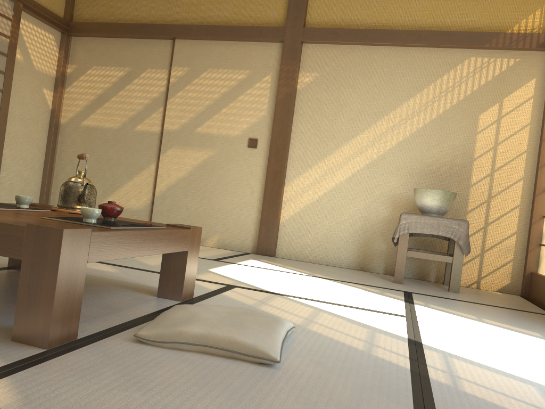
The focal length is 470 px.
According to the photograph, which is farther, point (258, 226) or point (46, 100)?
point (46, 100)

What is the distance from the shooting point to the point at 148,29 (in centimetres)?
528

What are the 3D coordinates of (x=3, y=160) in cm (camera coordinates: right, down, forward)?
(-284, -47, 500)

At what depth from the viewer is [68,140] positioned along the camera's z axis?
221 inches

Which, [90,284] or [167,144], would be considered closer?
[90,284]

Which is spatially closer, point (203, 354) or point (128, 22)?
point (203, 354)

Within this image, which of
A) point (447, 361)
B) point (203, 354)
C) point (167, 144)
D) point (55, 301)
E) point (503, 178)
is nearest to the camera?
point (55, 301)

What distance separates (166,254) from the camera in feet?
7.30

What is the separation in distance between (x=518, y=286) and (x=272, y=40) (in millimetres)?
3372

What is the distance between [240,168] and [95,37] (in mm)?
2426

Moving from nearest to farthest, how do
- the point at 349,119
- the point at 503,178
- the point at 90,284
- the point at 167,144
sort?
the point at 90,284 < the point at 503,178 < the point at 349,119 < the point at 167,144

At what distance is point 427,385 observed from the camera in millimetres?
1468

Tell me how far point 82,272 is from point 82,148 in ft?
14.7

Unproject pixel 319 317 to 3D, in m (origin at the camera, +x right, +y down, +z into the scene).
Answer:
(0.22, 0.54, 2.25)

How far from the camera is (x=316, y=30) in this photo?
4782mm

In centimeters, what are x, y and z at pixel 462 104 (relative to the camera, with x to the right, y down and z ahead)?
(180, -94, 446)

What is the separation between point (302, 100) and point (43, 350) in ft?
12.9

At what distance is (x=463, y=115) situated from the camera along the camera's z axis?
175 inches

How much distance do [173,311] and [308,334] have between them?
0.57 meters

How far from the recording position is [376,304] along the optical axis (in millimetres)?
2783

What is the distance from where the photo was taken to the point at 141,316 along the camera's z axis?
1.86m

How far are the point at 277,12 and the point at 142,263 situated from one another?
3141mm

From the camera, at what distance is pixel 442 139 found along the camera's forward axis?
449 cm
